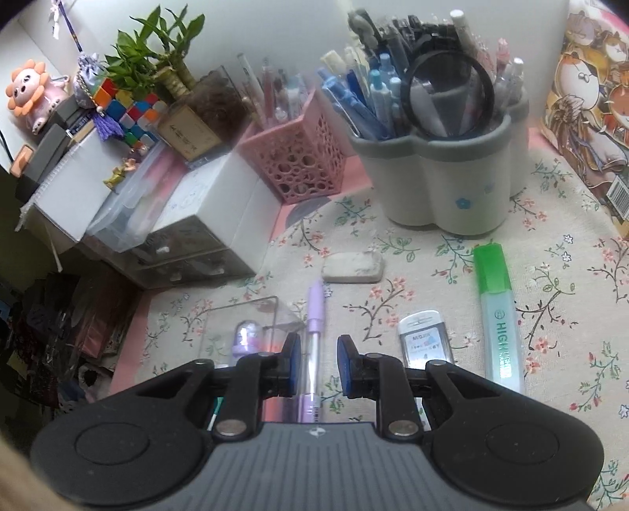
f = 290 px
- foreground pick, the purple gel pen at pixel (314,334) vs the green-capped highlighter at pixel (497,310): green-capped highlighter
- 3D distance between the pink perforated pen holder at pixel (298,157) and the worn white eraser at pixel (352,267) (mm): 128
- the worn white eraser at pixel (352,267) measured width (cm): 2.7
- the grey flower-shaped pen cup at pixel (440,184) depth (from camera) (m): 0.178
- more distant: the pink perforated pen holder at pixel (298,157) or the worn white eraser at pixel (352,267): pink perforated pen holder
